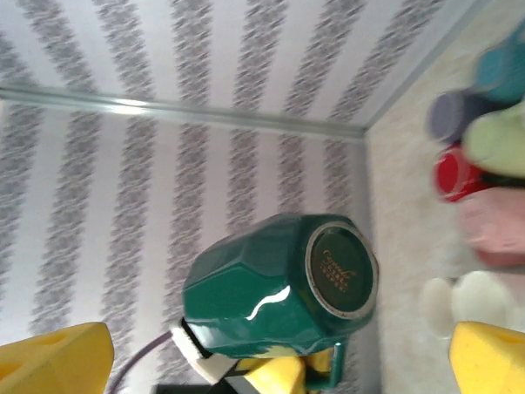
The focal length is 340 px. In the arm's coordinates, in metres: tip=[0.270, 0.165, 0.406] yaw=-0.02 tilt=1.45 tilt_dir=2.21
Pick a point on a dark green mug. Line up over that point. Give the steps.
Dark green mug: at (285, 288)
Spot straight below the gripper: right of the image
Offset right in the image ≈ -0.052 m
Offset up in the image ≈ 0.026 m
Image right, in the arm's axes = (cos(yaw), sin(yaw)) = (cos(-0.02), sin(-0.02)) = (1.000, -0.020)
Image up, in the arm's axes = (-sin(yaw), cos(yaw)) = (0.020, 1.000)
Move = offset right × image right + offset up × image up = -0.052 × (1.000, -0.020) + 0.026 × (0.020, 1.000) = (-0.051, 0.027) m
Goal = tip + move = (0.270, 0.165) + (-0.051, 0.027) = (0.219, 0.192) m
Distance to move = √((-0.051)² + 0.027²) = 0.058 m
Already lined up (within 0.02 m)? 0.058 ≥ 0.02, so no
